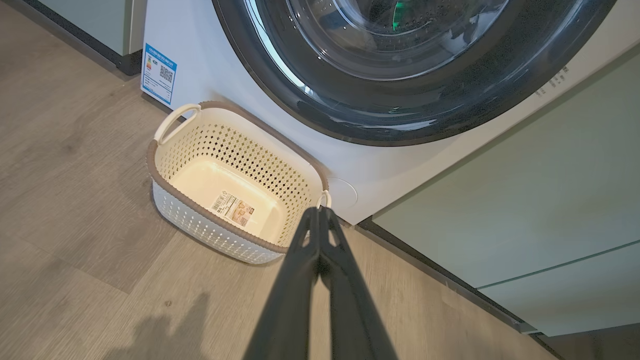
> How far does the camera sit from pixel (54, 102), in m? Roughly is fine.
0.46 meters
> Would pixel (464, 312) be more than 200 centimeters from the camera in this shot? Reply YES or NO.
NO
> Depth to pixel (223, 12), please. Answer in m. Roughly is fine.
0.35 meters
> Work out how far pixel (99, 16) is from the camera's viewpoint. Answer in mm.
435 millimeters
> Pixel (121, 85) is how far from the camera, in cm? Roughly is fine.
55 centimeters
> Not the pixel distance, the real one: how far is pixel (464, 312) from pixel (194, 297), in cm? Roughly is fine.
77 centimeters
